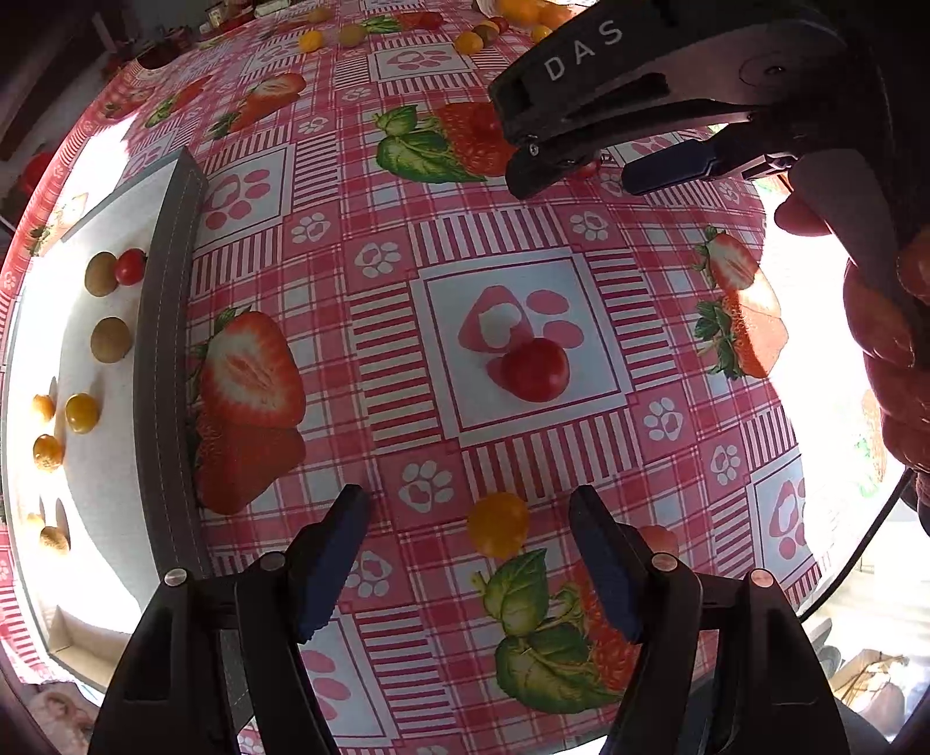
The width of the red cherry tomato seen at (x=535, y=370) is 2.4 cm.
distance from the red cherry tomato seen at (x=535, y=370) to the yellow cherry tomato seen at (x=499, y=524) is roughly 5.2 cm
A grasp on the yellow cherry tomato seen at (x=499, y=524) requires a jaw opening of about 2.0 cm.
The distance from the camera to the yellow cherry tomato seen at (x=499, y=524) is 10.9 cm.
